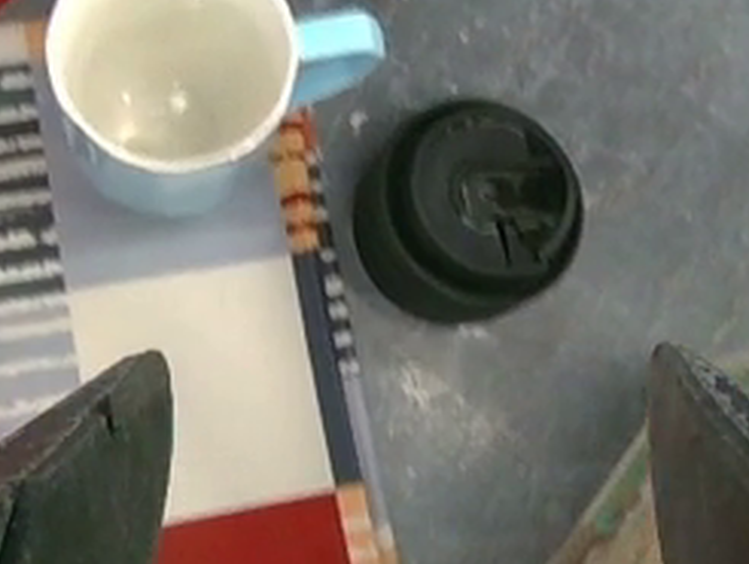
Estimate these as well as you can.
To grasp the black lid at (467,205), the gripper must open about 9 centimeters.
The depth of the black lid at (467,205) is 47 centimeters.
